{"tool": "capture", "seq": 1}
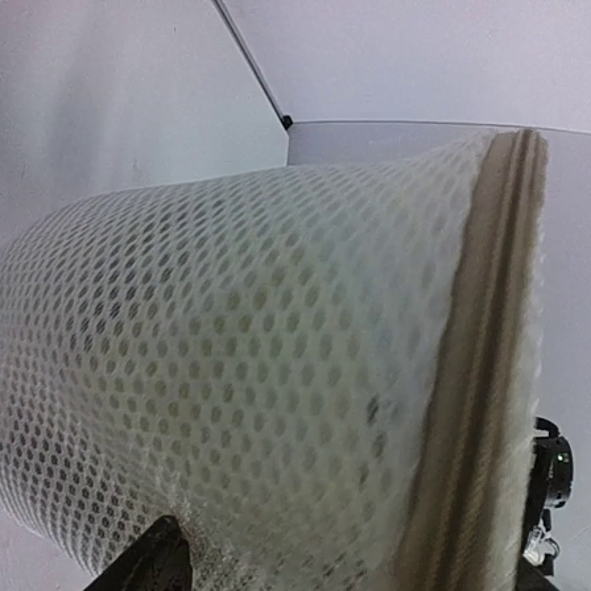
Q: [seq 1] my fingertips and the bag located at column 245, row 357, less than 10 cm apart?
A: Yes
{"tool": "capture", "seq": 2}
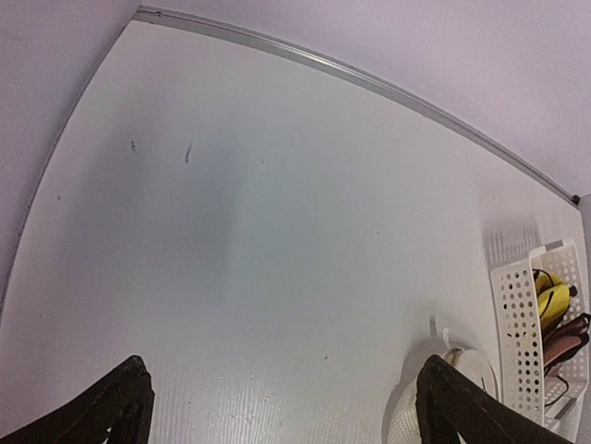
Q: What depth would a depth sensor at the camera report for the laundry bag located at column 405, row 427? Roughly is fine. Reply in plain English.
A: Its depth is about 28 cm.
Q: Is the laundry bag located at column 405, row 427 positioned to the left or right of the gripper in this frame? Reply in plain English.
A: That's right.
